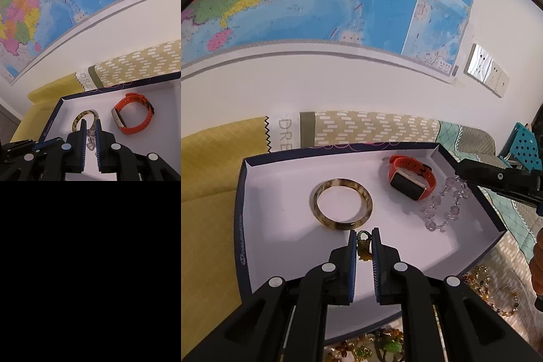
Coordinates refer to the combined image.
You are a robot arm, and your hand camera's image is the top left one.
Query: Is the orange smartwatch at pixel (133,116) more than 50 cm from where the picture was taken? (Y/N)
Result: N
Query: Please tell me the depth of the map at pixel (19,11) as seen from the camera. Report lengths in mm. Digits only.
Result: 249
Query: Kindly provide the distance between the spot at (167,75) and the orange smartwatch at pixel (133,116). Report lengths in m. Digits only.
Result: 0.086
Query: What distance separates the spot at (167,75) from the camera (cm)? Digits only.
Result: 15.9
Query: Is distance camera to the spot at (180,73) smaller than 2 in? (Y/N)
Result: N
